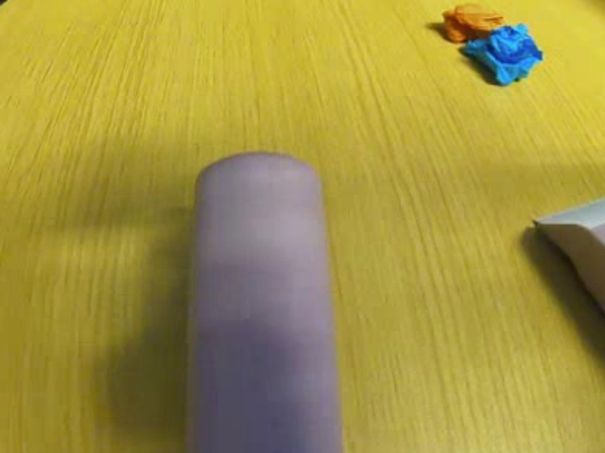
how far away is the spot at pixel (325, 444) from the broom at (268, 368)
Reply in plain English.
The broom at (268, 368) and the spot at pixel (325, 444) are 2.4 centimetres apart.

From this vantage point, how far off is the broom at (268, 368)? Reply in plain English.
The range from the camera to the broom at (268, 368) is 10.6 centimetres.

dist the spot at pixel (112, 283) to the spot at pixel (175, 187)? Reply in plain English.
The estimated distance from the spot at pixel (175, 187) to the spot at pixel (112, 283) is 5.3 centimetres.

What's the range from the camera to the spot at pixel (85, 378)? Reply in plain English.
The depth of the spot at pixel (85, 378) is 15.2 centimetres.

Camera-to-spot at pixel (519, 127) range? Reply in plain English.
The estimated depth of the spot at pixel (519, 127) from the camera is 23.0 centimetres.

